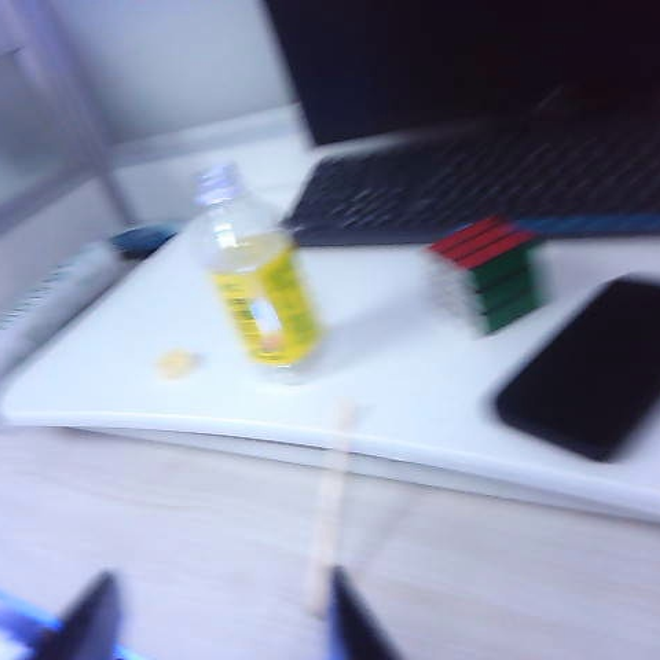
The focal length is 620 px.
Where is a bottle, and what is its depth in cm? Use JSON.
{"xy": [248, 253], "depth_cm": 43.7}
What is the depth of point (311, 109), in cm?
71.0
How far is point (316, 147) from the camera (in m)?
0.74
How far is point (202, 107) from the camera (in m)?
0.91
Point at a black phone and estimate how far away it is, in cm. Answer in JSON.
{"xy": [590, 385], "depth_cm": 37.0}
